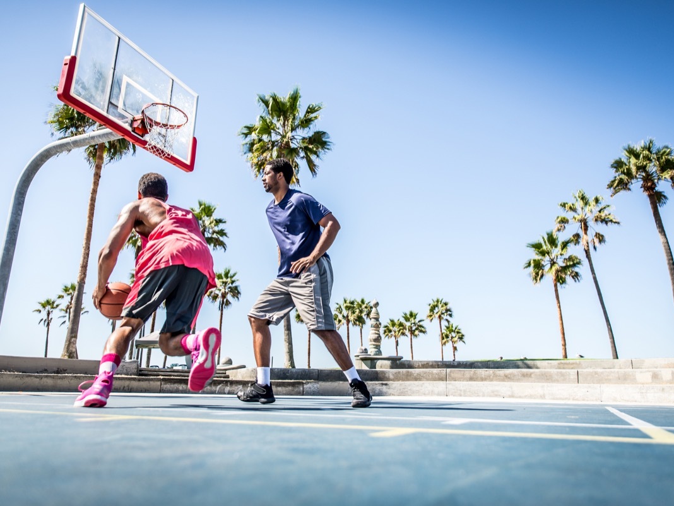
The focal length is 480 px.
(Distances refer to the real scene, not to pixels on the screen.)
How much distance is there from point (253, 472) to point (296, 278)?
10.6 feet

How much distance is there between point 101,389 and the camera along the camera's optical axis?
9.21 ft

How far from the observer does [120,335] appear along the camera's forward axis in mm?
3209

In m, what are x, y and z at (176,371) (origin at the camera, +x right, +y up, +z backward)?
(-6.55, -4.84, -19.45)

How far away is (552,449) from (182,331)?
2824mm

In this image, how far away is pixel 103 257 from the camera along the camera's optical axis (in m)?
3.36

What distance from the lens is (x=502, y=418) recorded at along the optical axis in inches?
94.0

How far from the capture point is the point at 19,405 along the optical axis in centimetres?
286

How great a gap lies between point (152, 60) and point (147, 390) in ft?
19.1

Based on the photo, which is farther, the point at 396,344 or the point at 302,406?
the point at 396,344

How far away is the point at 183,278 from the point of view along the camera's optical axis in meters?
3.48

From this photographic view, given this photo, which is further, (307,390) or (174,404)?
(307,390)

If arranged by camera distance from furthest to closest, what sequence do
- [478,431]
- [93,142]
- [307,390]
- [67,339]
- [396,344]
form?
[396,344], [67,339], [307,390], [93,142], [478,431]

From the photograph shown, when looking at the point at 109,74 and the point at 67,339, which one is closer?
the point at 109,74

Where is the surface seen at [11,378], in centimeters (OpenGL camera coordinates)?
(-502, -194, -737)

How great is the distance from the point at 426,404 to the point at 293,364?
1329 cm

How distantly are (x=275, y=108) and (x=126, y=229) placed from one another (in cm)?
1691

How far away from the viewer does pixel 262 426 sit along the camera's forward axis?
1.80 metres

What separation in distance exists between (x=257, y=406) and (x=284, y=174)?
213 centimetres

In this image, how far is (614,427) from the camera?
1.91m

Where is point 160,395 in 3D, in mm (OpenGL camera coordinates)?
(-2414, -1943, -6530)

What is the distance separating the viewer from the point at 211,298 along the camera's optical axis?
1491 inches

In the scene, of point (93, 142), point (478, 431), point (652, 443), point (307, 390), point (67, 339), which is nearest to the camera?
point (652, 443)
